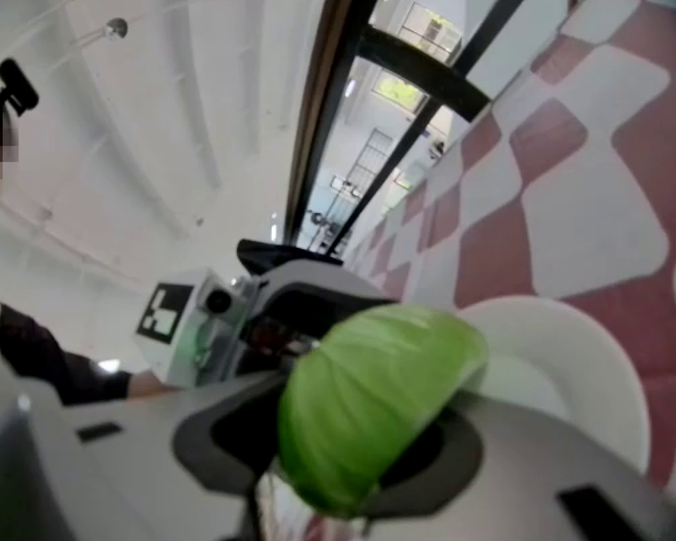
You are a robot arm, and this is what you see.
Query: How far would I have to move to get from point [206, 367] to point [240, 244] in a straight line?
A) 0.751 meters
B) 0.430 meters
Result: A)
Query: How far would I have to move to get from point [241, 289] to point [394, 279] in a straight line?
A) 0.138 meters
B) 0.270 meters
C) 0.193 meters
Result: C)
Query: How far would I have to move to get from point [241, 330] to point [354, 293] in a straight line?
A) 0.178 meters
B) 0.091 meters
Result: B)
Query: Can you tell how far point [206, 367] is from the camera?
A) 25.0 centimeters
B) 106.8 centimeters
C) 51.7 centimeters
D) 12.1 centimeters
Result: D)
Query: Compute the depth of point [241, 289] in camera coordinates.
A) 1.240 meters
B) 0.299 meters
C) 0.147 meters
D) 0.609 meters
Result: C)
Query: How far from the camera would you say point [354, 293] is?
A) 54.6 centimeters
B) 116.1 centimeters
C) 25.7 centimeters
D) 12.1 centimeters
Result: D)
